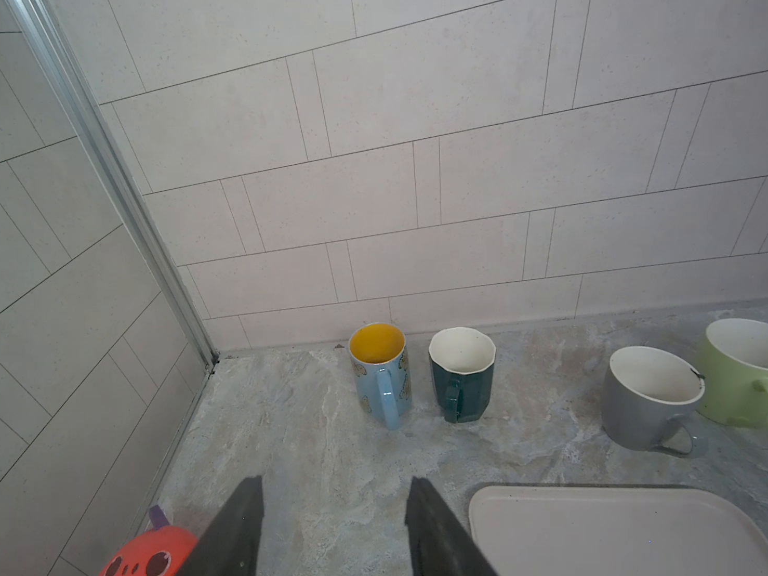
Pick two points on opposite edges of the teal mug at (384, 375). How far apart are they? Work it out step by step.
Real span: about 7.6 cm
Edges: (355, 381), (408, 372)
Apparent span = sqrt((408 - 355)^2 + (381 - 372)^2) = 54 px
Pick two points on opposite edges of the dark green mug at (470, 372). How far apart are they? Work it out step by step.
Real span: about 7.4 cm
Edges: (433, 378), (492, 370)
Apparent span = sqrt((492 - 433)^2 + (378 - 370)^2) = 60 px
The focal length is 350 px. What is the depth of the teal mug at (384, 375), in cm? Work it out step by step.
Distance from the camera = focal length * real span / apparent span = 350 * 7.6 / 54 = 49.3 cm
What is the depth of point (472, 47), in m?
0.445
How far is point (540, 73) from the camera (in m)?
0.454
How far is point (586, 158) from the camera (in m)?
0.505
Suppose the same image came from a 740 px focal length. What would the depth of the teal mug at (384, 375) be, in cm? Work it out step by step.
Distance from the camera = focal length * real span / apparent span = 740 * 7.6 / 54 = 104.1 cm
